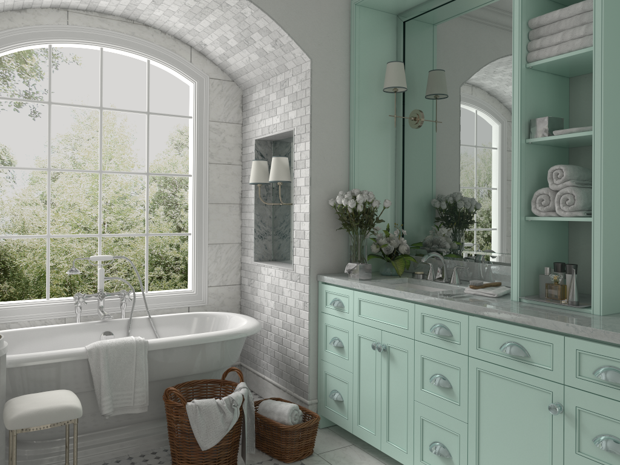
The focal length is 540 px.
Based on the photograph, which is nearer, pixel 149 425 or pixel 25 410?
pixel 25 410

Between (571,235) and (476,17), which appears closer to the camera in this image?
(571,235)

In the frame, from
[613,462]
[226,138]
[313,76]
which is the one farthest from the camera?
[226,138]

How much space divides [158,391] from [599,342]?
2724 mm

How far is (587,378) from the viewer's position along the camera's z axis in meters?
2.24

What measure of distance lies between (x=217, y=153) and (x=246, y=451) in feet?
8.35

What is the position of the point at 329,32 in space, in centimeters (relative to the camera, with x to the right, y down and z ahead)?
(14, -135, 408)

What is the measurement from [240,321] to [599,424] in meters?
2.74

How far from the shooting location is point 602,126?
8.13 ft

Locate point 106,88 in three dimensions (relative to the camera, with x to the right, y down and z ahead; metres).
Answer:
(-3.50, -2.09, 9.24)

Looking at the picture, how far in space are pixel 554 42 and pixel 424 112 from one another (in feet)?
4.61

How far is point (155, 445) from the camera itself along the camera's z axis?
3629 millimetres

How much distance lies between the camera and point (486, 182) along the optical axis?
3.59 meters

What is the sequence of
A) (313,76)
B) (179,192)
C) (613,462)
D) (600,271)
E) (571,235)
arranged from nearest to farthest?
1. (613,462)
2. (600,271)
3. (571,235)
4. (313,76)
5. (179,192)

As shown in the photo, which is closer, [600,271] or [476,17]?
[600,271]

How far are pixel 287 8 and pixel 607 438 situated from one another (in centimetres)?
324

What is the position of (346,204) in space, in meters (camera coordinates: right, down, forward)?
(0.26, -0.04, 3.79)

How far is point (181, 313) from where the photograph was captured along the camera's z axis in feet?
14.6

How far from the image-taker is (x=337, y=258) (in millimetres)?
4122

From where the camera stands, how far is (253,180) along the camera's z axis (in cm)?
454

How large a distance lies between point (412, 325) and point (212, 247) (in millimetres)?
2295

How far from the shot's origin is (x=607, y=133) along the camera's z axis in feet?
8.19

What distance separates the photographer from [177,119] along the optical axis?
9.90 m
